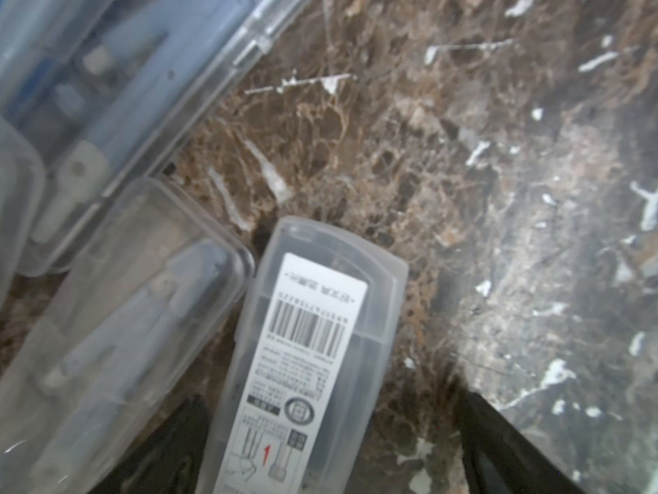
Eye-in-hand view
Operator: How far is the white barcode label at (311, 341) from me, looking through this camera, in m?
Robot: 0.082
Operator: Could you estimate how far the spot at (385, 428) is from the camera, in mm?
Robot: 101
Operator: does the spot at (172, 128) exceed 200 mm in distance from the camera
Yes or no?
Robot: No.
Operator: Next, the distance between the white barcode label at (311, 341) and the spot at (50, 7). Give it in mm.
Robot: 122
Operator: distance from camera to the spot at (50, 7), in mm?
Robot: 88
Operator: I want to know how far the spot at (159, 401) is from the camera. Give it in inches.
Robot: 4.3
